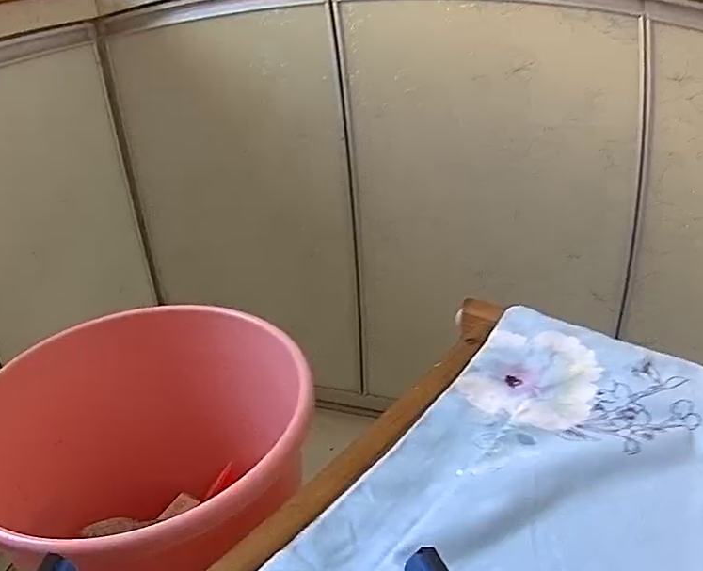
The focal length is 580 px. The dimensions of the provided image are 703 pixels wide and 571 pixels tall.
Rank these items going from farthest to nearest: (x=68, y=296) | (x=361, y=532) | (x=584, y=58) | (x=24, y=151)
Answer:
(x=68, y=296), (x=24, y=151), (x=584, y=58), (x=361, y=532)

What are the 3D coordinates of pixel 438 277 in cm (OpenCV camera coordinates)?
(12.6, -1.5, 83.9)

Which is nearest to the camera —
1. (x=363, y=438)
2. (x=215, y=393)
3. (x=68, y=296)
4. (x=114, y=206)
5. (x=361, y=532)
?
(x=361, y=532)

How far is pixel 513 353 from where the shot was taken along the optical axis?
1.131ft

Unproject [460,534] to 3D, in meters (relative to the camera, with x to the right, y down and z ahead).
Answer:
(0.050, 0.104, 0.230)

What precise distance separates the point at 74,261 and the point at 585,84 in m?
0.756

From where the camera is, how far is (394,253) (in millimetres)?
843

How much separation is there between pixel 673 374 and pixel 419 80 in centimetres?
52.5

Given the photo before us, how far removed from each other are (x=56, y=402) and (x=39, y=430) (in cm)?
2.5

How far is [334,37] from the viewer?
0.726m

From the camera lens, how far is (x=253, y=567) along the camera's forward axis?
0.213 m

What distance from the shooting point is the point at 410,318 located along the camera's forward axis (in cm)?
88.5

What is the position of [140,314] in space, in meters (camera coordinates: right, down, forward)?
(-0.151, 0.018, 0.398)

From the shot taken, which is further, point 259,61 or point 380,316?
point 380,316

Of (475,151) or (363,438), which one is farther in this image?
(475,151)

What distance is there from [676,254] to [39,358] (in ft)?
2.451

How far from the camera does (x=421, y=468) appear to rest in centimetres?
26.6

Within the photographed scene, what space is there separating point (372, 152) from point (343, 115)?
64 mm

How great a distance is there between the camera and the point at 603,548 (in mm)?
220

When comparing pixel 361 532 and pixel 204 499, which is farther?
pixel 204 499

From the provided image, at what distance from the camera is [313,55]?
746 millimetres

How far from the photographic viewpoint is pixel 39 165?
0.721m

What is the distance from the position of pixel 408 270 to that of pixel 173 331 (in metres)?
0.497
